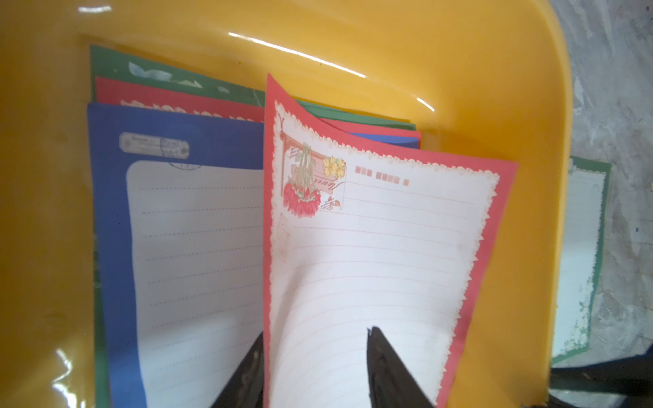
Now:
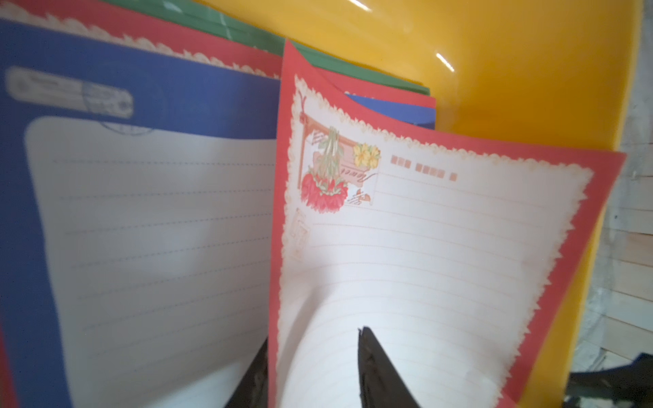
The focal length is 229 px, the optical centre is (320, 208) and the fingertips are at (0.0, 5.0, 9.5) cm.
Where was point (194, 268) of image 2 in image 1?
[226, 264]
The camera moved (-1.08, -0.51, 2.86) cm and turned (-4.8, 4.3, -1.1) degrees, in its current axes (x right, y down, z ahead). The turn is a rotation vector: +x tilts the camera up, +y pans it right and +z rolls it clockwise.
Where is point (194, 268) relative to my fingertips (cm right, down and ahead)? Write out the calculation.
Match in image 1: (226, 264)
Lens distortion: small
Without the rotation = (226, 264) rotated by (4.8, -4.3, 1.1) degrees = (206, 244)
Disparity in y = 244 - 268 = -24 px
Pixels from centre = 244 - 208 = 36 px
Depth = (focal length * move down - pixels from centre * move ahead) / disparity = (229 * (-0.51) - 36 * 2.86) / (-24) = (-116.79 - 102.96) / (-24) = -219.75 / (-24) = 9.2 cm
Right of the camera: about -5.1 cm
Down from the camera: about 2.2 cm
From the fingertips = (right, down, depth) - fingertips = (-5.1, 2.2, 9.2) - (0.0, 5.0, 9.5) = (-5.1, -2.8, -0.3) cm
Between the fingers? no
